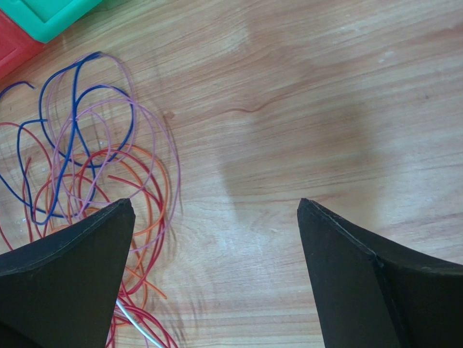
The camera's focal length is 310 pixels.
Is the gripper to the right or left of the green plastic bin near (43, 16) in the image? right
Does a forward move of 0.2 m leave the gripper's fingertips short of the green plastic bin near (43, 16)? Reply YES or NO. NO
